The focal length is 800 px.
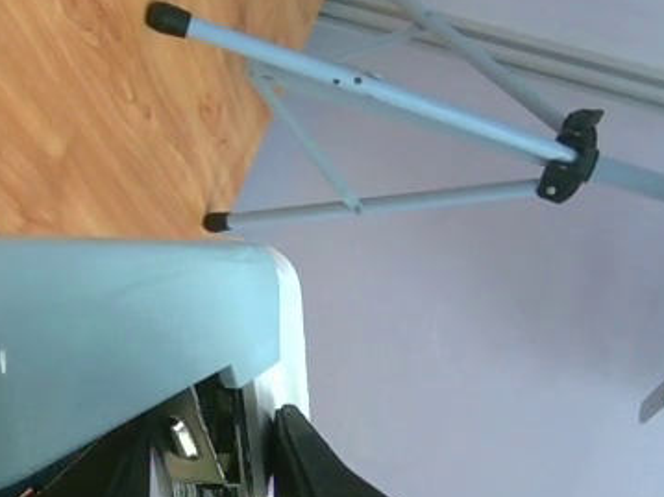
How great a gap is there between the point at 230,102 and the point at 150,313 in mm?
631

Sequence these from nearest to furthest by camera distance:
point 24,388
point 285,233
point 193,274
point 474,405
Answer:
point 24,388 → point 193,274 → point 474,405 → point 285,233

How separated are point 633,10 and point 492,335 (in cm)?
34.3

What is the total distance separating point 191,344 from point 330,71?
45.3 cm

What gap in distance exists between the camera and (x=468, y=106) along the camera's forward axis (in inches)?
36.10

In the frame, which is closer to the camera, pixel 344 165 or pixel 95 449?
pixel 95 449

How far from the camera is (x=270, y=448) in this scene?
0.461 ft

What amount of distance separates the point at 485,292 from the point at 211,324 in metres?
0.732

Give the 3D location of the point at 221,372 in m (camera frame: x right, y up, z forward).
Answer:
(-0.019, -0.021, 0.135)

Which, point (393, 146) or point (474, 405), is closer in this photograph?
point (474, 405)

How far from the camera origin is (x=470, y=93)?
0.922 metres

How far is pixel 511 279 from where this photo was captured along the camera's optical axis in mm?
844

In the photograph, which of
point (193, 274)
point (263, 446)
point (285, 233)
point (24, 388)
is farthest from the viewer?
point (285, 233)

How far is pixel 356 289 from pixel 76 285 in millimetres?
743

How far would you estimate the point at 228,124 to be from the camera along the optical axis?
748 millimetres

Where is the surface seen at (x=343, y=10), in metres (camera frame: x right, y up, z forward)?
(0.008, 0.270, 0.949)

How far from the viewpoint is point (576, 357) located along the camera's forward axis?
0.814m

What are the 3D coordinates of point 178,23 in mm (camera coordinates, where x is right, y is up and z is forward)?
(-102, 147, 527)

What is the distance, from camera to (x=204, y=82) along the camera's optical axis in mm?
654

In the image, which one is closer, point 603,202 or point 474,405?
point 474,405

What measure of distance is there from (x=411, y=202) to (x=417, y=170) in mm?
213

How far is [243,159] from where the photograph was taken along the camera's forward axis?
0.824 m

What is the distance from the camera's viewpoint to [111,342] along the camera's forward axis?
0.109m
